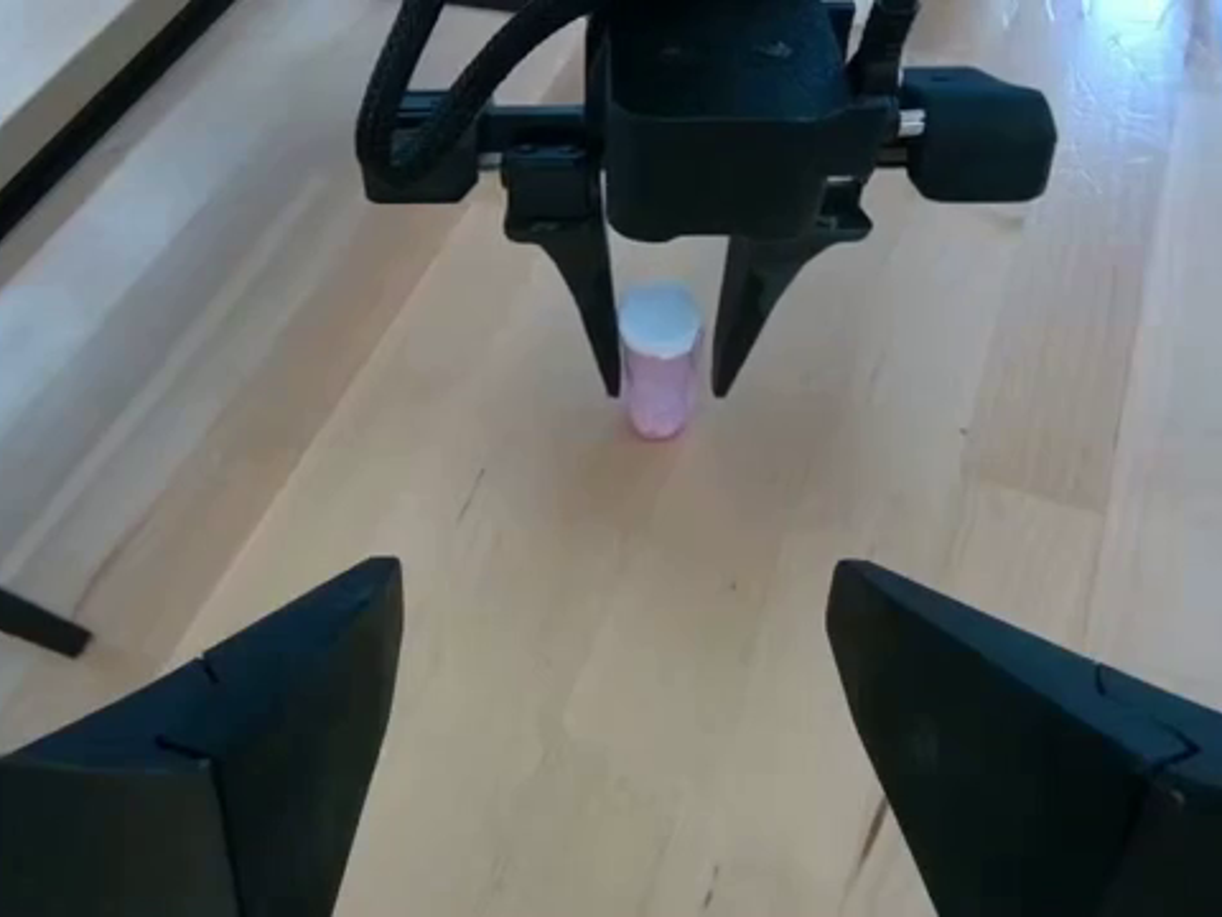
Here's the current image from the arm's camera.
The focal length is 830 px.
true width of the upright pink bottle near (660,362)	25 mm
